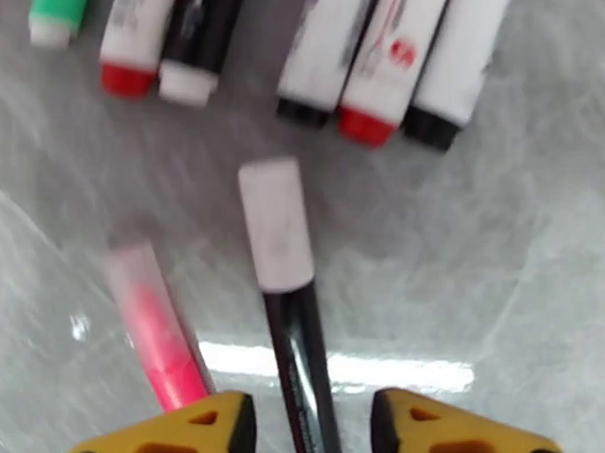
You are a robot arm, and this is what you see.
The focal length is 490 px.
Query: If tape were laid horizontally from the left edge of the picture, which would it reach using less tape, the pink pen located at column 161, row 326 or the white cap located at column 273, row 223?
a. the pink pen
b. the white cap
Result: a
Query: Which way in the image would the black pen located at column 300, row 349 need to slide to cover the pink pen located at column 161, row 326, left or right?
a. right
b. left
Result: b
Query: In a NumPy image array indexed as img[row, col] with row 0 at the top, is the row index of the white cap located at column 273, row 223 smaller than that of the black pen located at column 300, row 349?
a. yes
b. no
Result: a
